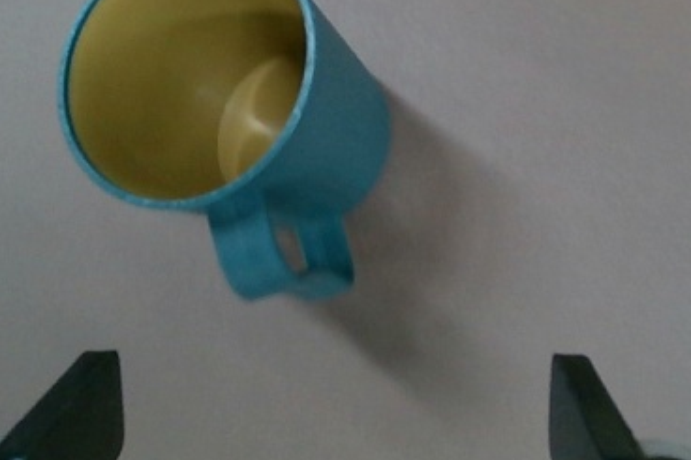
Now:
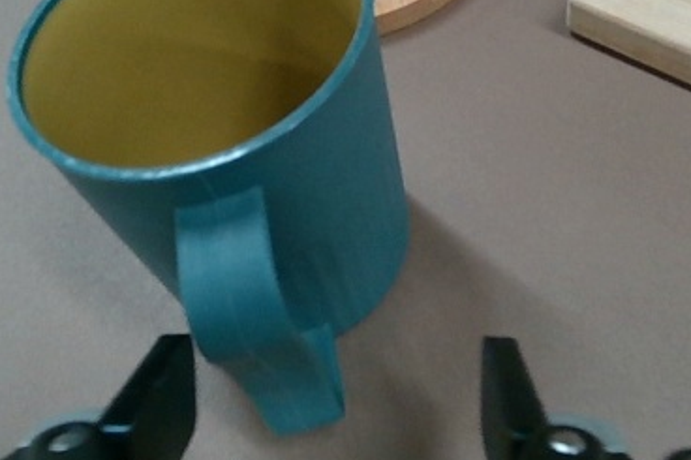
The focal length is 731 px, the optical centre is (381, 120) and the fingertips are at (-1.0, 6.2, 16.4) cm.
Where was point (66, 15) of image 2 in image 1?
[87, 50]
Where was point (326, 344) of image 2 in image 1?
[333, 225]
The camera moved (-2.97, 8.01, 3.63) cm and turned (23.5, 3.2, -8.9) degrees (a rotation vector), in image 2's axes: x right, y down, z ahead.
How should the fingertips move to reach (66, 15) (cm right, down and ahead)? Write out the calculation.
In image 1: (87, 50)
Lens distortion: small
With the camera's turn undone = (87, 50) rotated by (-23.5, -3.2, 8.9) degrees = (18, 306)
Shift in y = 306 - 15 = 291 px
Pixels from centre = 306 - 120 = 186 px
Depth = (focal length * move down - pixels from centre * move ahead) / shift = (731 * 8.01 - 186 * 3.63) / 291 = (5855.31 - 675.18) / 291 = 5180.13 / 291 = 17.8 cm
Right of the camera = (x - centre x) * depth / focal length = (66 - 381) * 17.8 / 731 = -7.7 cm
Down from the camera = (y - centre y) * depth / focal length = (15 - 120) * 17.8 / 731 = -2.6 cm
Offset = (right, down, depth) - fingertips = (-7.7, -2.6, 17.8) - (-1.0, 6.2, 16.4) = (-6.7, -8.8, 1.4) cm
Between the fingers? no
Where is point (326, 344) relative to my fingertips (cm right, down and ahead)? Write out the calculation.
In image 1: (333, 225)
Lens distortion: small
With the camera's turn undone = (333, 225) rotated by (-23.5, -3.2, 8.9) degrees = (236, 557)
Shift in y = 557 - 344 = 213 px
Pixels from centre = 557 - 120 = 437 px
Depth = (focal length * move down - pixels from centre * move ahead) / shift = (731 * 8.01 - 437 * 3.63) / 213 = (5855.31 - 1586.31) / 213 = 4269 / 213 = 20.0 cm
Right of the camera = (x - centre x) * depth / focal length = (326 - 381) * 20.0 / 731 = -1.5 cm
Down from the camera = (y - centre y) * depth / focal length = (344 - 120) * 20.0 / 731 = 6.1 cm
Offset = (right, down, depth) - fingertips = (-1.5, 6.1, 20.0) - (-1.0, 6.2, 16.4) = (-0.5, -0.1, 3.6) cm
Between the fingers? no
